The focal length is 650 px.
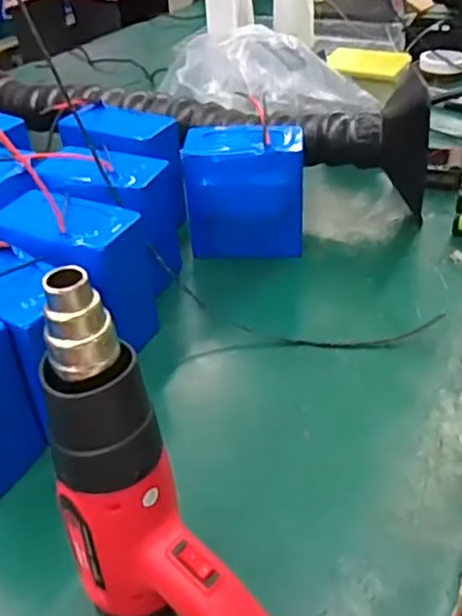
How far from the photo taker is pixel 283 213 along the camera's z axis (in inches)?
30.83

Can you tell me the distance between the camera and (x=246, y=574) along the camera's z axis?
0.487 meters

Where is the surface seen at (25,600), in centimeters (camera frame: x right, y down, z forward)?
(-15.4, 21.8, 49.3)

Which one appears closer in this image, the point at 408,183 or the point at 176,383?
the point at 176,383

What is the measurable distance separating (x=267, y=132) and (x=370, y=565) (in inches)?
18.71

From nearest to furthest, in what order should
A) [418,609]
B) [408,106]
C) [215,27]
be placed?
[418,609]
[408,106]
[215,27]

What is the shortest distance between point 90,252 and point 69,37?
2315 mm

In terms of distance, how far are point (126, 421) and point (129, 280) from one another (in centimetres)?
30.3

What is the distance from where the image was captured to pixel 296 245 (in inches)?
32.14

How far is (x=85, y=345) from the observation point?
343 millimetres

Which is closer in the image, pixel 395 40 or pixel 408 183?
pixel 408 183

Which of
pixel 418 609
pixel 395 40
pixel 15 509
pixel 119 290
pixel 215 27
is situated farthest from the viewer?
pixel 395 40

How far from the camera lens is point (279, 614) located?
0.461m

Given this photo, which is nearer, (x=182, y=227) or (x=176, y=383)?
(x=176, y=383)

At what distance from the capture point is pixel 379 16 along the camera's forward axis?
5.130 feet

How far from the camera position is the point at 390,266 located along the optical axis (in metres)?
0.808

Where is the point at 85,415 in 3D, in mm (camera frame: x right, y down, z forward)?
(-80, 59, 364)

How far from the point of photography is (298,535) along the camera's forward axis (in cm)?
51.6

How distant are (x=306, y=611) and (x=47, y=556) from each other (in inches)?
8.16

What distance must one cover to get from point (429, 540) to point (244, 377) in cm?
23.6

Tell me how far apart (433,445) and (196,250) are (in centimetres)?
38.5

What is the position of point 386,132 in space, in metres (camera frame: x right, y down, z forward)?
(0.193, -0.219, 0.809)

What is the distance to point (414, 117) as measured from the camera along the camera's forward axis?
2.546 ft
